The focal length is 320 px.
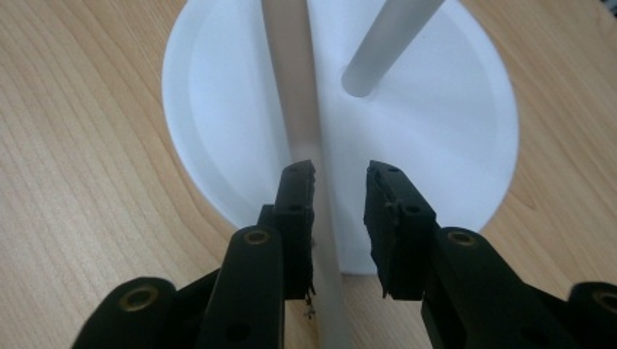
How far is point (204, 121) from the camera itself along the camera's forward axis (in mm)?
160

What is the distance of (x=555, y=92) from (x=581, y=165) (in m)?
0.055

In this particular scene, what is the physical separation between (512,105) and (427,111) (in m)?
0.062

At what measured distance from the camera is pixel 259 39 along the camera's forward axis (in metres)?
0.178

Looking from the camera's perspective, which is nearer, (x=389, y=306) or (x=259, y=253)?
(x=259, y=253)

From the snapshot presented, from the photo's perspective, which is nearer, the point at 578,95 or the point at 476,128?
the point at 476,128

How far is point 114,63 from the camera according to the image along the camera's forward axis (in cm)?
16.8

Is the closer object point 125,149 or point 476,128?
point 125,149

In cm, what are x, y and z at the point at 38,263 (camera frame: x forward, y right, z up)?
(13.6, -11.7, -3.9)

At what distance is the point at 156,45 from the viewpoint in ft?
0.576

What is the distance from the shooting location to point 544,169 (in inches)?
8.00

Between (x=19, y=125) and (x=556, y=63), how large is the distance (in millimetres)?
338

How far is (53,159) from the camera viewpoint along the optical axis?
14.9cm

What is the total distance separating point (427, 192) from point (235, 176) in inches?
4.03

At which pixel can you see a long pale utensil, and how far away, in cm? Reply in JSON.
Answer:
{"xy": [294, 93], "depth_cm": 16.3}

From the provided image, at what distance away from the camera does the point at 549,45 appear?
9.32 inches

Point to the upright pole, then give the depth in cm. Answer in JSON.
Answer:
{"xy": [390, 44], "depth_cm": 13.8}

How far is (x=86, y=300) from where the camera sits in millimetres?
136

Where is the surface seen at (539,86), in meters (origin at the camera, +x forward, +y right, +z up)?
(0.223, 0.164, 0.062)
